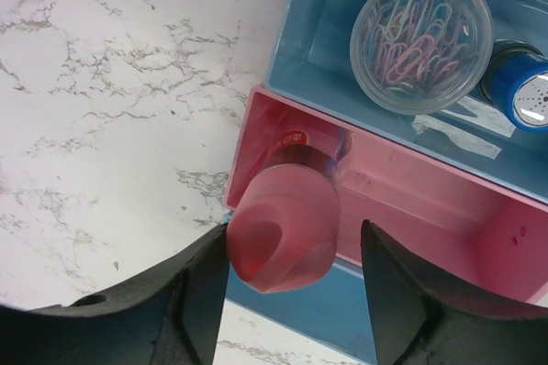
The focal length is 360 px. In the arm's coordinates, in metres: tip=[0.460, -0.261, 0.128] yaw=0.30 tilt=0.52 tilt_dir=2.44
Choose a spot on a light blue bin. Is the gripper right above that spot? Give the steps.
Light blue bin: at (537, 11)
Going straight down, the gripper lands at: (295, 229)
Gap right in the image: about 0.096 m
Gap up in the image: about 0.080 m
Image right, in the arm's axes = (cos(yaw), sin(yaw)) = (cos(0.30), sin(0.30)) = (0.955, 0.296)
Image up, in the arm's axes = (-sin(yaw), cos(yaw)) = (-0.296, 0.955)
Move = gap right * image right + gap up * image up = 0.096 * (0.955, 0.296) + 0.080 * (-0.296, 0.955) = (0.068, 0.105) m
Target = tip + move = (0.460, -0.261) + (0.068, 0.105) = (0.528, -0.156) m
Length of the move = sqrt(0.068^2 + 0.105^2) = 0.125 m
Lined up (within 0.02 m)? 0.125 >= 0.02, so no
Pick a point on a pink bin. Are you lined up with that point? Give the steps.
Pink bin: at (512, 245)
Going straight down, the gripper lands at: (295, 229)
Gap right in the image: about 0.106 m
Gap up in the image: about -0.041 m
Image right, in the arm's axes = (cos(yaw), sin(yaw)) = (cos(0.30), sin(0.30)) = (0.955, 0.296)
Image up, in the arm's axes = (-sin(yaw), cos(yaw)) = (-0.296, 0.955)
Move = gap right * image right + gap up * image up = 0.106 * (0.955, 0.296) + (-0.041) * (-0.296, 0.955) = (0.113, -0.008) m
Target = tip + move = (0.460, -0.261) + (0.113, -0.008) = (0.573, -0.269) m
Length of the move = sqrt(0.113^2 + (-0.008)^2) = 0.113 m
Lined up (within 0.02 m)? 0.113 >= 0.02, so no
